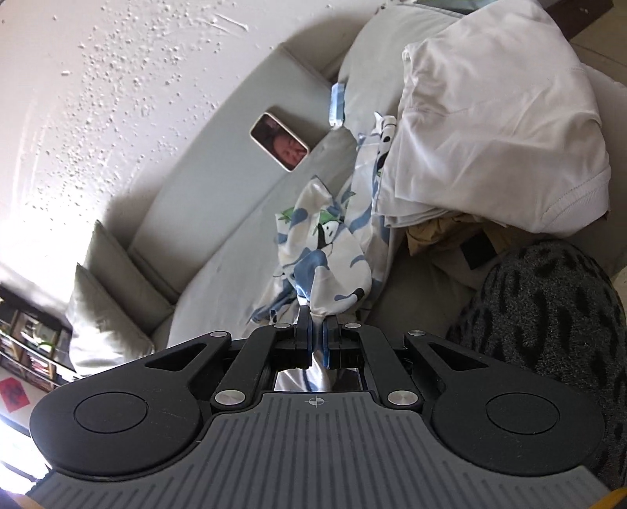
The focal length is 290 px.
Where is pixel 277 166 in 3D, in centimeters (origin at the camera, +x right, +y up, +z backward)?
(-11.7, 23.7, -75.6)

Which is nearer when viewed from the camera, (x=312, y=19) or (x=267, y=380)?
(x=267, y=380)

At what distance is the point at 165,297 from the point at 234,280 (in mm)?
558

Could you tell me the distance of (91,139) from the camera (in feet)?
2.326

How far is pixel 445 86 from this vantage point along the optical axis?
0.865 ft

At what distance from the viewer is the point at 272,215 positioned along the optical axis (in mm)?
690

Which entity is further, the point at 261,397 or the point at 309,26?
the point at 309,26

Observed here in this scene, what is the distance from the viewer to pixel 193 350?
3.15 inches

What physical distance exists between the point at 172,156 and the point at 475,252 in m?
0.907

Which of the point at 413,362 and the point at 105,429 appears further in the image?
the point at 413,362

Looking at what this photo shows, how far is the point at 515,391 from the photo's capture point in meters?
0.052

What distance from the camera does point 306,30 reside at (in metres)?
0.619

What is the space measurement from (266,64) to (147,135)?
446mm

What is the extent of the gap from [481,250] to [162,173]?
96.0 centimetres

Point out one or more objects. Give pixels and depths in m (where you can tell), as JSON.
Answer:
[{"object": "dark spotted sleeve", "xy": [549, 313]}, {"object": "phone", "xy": [279, 141], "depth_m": 0.709}, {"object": "small blue-and-white packet", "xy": [336, 104]}]

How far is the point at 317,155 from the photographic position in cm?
66.3

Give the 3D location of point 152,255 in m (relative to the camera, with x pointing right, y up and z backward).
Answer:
(-0.634, -0.001, -0.977)

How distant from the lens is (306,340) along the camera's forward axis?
0.099 m
